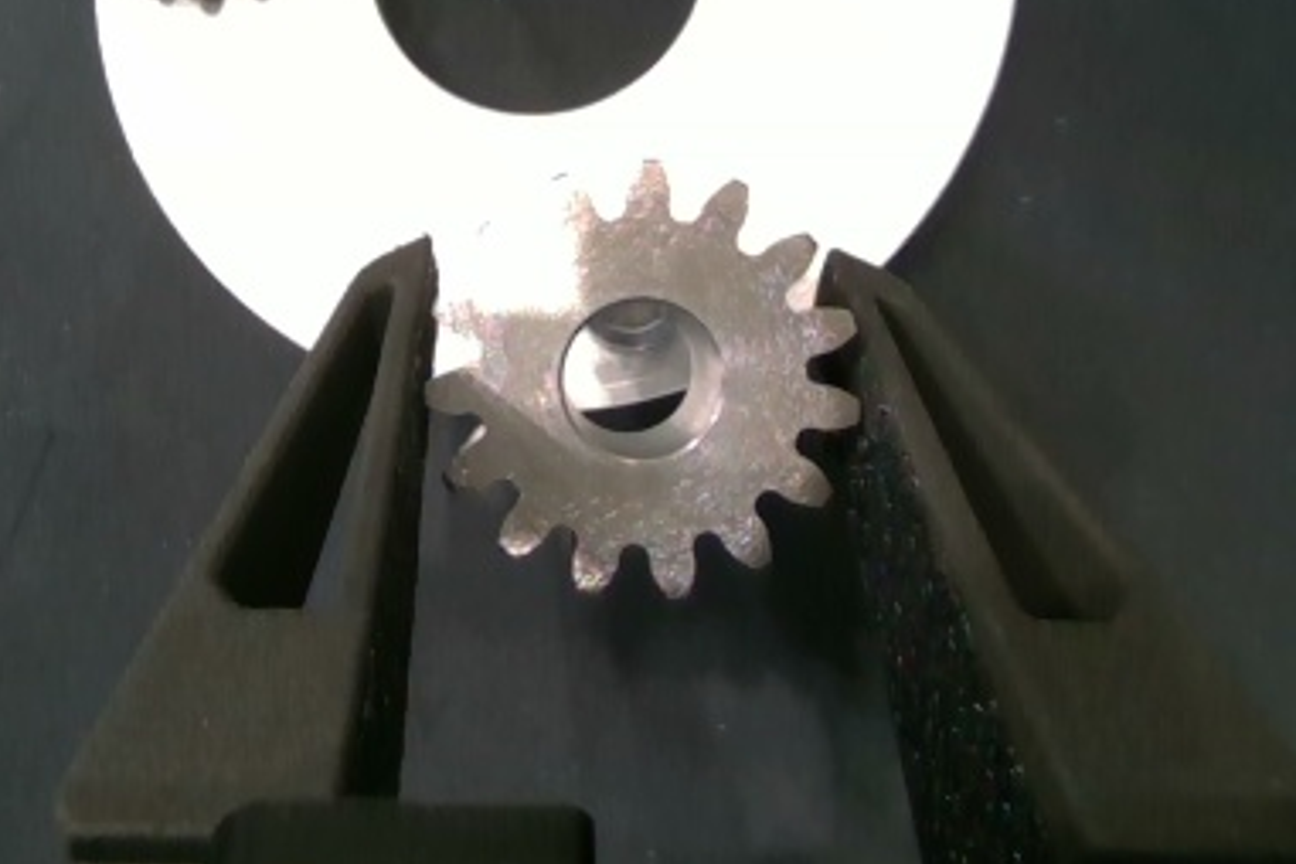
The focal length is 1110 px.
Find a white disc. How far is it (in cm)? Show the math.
Position in the image: (318, 161)
Opposite edges: (100, 25), (1008, 25)
Size in pixels = 1008 - 100 = 908 px
Actual size: about 13.5 cm
Depth = focal length * actual size / size in pixels = 1110 * 13.5 / 908 = 16.5 cm
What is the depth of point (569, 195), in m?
0.107
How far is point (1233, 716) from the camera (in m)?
0.069
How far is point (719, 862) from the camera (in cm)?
16.9
